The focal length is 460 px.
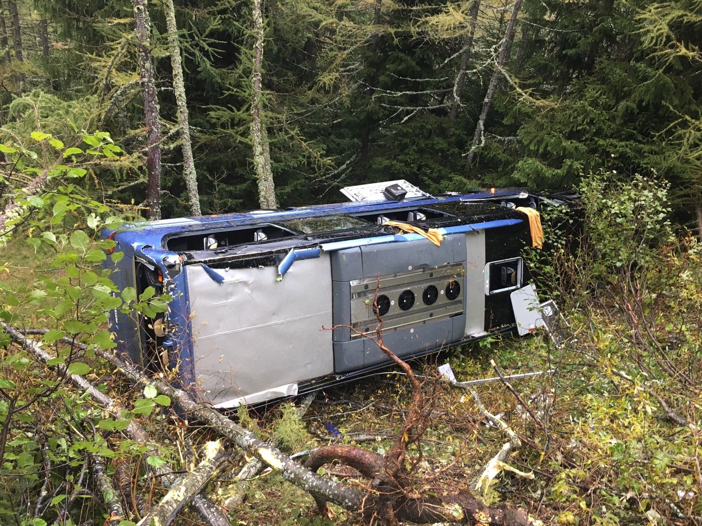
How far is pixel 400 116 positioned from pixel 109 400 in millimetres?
14034

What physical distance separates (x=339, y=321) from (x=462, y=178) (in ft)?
28.5

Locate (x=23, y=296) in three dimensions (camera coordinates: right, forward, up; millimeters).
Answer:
(-1536, 2141, -159)

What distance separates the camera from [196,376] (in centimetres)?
459

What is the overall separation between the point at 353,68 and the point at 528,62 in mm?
5841

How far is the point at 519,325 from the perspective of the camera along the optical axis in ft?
24.2

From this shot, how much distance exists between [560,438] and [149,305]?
3.19 meters

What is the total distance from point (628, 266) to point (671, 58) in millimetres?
4018

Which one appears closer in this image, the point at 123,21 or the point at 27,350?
the point at 27,350

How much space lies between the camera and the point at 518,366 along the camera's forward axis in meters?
6.56

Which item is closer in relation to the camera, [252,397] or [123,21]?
[252,397]

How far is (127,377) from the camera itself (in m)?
4.36

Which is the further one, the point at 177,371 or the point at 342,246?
the point at 342,246

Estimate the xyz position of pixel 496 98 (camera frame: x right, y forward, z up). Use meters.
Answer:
(4.10, 12.91, 4.64)

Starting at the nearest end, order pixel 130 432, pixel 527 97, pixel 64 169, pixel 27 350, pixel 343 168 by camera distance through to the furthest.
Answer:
pixel 64 169, pixel 130 432, pixel 27 350, pixel 527 97, pixel 343 168

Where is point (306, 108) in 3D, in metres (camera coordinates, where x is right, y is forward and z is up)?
(-1.51, 15.46, 5.22)

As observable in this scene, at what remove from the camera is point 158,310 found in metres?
2.17

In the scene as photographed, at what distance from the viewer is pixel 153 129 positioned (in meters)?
9.51

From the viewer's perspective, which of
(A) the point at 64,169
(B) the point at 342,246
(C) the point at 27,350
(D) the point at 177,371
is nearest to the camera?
(A) the point at 64,169

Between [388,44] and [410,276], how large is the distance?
11460 mm

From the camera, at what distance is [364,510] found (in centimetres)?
227

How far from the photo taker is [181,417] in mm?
4637

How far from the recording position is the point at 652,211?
7.09 metres
